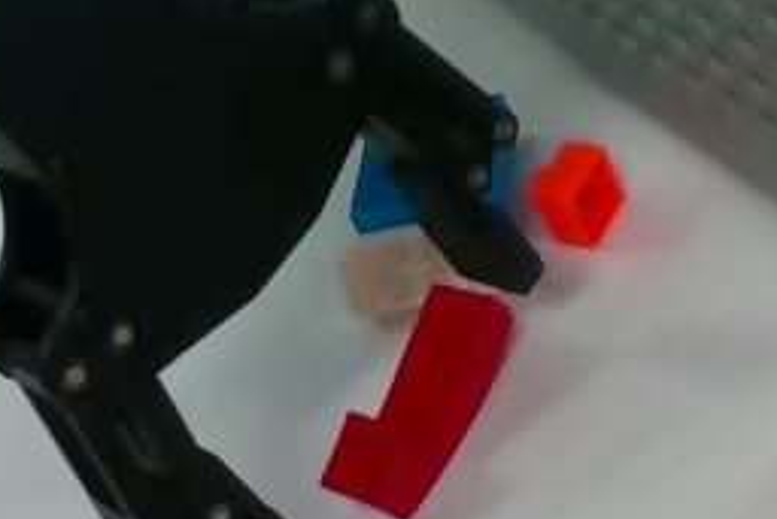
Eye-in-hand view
* **grip width for the red block located at (578, 195):** 1.8 cm
* **the red block located at (578, 195) distance to camera:** 36.7 cm
